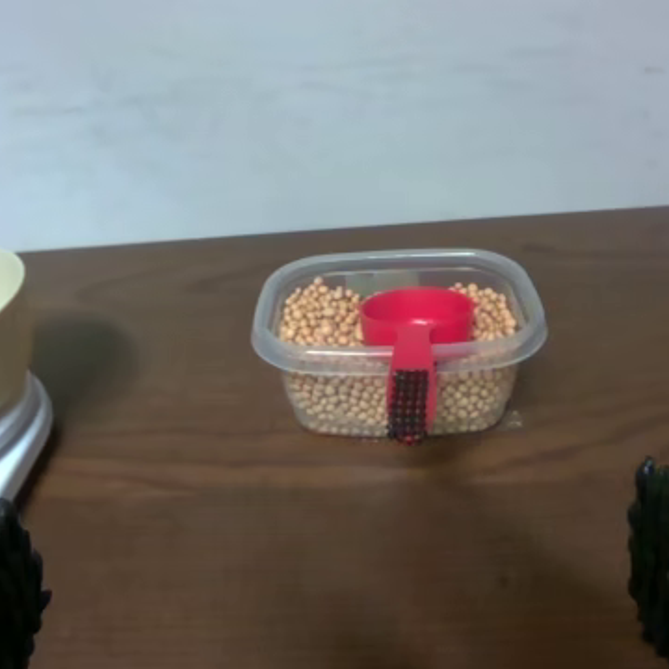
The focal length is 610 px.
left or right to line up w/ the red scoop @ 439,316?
right
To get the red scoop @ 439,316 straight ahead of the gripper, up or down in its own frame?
down
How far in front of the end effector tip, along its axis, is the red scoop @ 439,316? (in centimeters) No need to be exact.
25 cm
